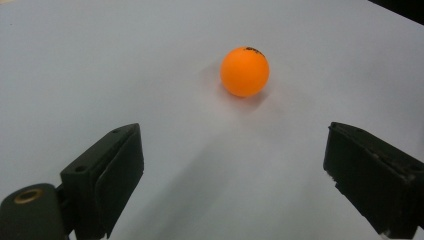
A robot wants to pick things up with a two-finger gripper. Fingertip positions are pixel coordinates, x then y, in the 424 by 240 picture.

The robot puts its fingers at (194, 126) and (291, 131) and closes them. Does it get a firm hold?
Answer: No

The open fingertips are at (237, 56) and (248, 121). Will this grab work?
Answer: Yes

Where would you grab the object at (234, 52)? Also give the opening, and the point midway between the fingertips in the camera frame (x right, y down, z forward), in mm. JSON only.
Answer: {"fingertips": [[196, 80], [281, 89]], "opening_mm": 74, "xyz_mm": [24, -30, 185]}

